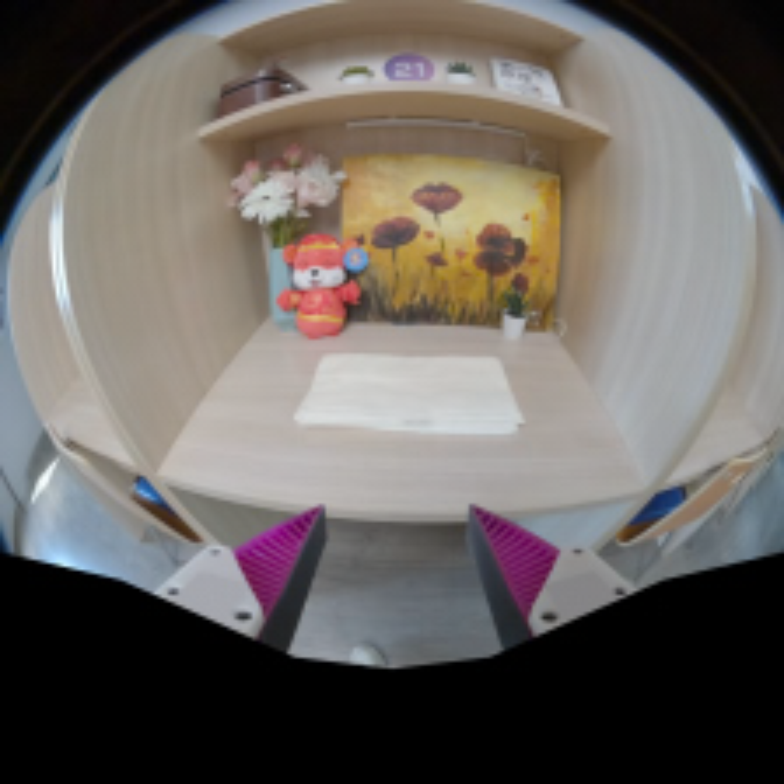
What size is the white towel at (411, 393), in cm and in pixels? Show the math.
Real size ≈ 33.6 cm
Endpoints: (310, 390), (513, 397)
Size in pixels = √((513 - 310)² + (397 - 390)²) = 203 px
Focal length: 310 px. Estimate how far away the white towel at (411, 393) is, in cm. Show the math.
Depth = focal length · real size / size in pixels = 310 · 33.6 / 203 = 51.3 cm
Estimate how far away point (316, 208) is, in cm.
60.1
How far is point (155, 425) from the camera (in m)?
0.368
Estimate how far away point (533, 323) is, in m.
0.667
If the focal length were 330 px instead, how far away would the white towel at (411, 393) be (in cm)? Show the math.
Depth = focal length · real size / size in pixels = 330 · 33.6 / 203 = 54.6 cm
